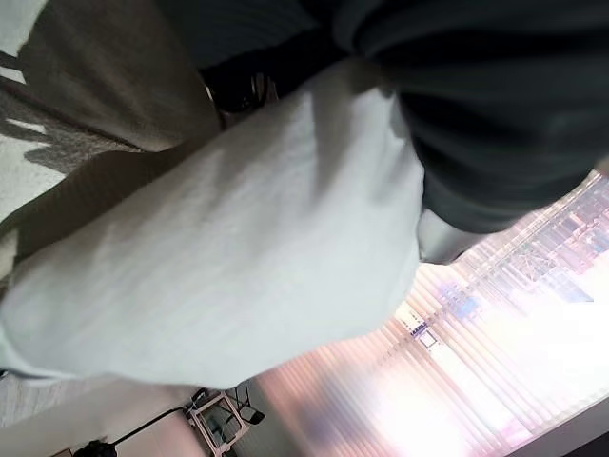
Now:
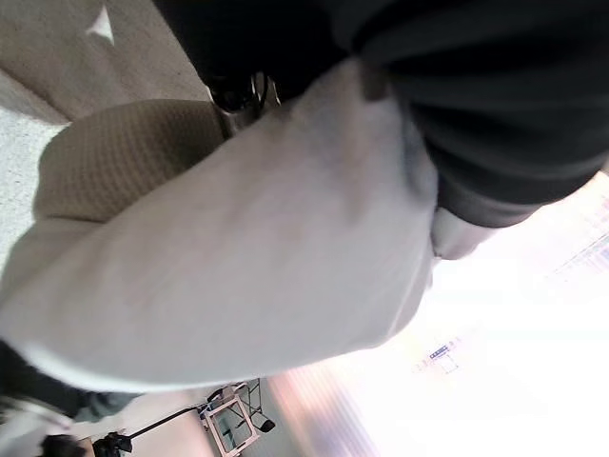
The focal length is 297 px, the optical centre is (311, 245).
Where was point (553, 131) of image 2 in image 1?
on the gripper
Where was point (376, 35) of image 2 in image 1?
on the gripper
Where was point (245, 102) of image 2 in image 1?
on the gripper
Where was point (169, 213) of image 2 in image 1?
moved
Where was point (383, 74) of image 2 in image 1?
on the gripper
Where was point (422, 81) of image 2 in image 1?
on the gripper
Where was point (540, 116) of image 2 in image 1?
on the gripper
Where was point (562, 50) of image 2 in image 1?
on the gripper
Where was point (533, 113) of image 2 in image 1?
on the gripper
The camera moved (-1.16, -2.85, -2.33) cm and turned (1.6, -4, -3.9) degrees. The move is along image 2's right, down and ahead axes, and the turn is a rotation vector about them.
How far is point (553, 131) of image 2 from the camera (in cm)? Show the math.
Same point in image 1: it moves with the camera, so can't triangulate
Depth by eye: about 6.2 cm
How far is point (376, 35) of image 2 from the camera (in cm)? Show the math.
Same point in image 1: it moves with the camera, so can't triangulate
Depth by eye: about 6.2 cm
